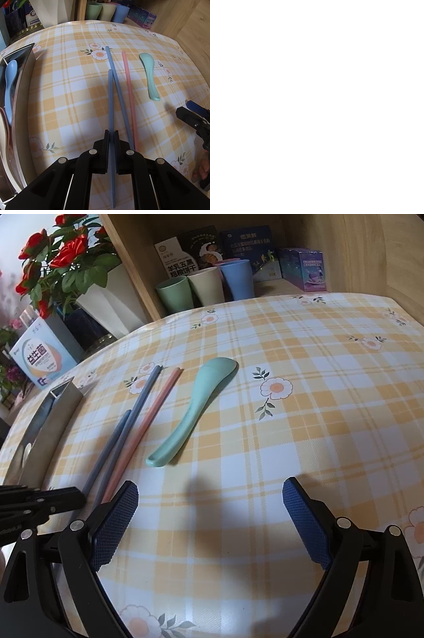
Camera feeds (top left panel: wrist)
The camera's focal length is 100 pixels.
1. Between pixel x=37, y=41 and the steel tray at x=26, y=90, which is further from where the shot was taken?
pixel x=37, y=41
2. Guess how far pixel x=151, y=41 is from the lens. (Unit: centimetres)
28.4
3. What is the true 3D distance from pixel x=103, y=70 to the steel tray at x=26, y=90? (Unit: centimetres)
14.0
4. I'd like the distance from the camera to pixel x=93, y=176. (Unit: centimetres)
10.2
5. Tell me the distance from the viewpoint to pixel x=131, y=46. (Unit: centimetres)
23.0
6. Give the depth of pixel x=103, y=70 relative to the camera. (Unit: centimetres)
17.3
